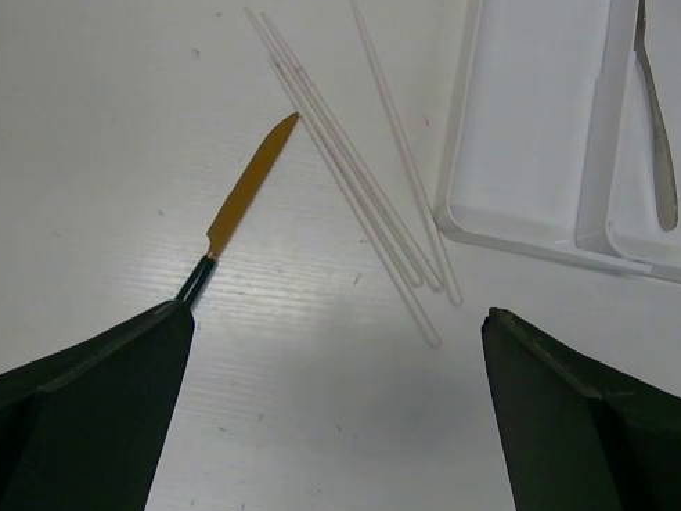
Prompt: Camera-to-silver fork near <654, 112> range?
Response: 37.6 cm, roughly.

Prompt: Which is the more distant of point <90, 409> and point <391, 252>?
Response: The more distant is point <391, 252>.

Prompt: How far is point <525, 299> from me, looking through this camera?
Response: It's 36.8 cm away.

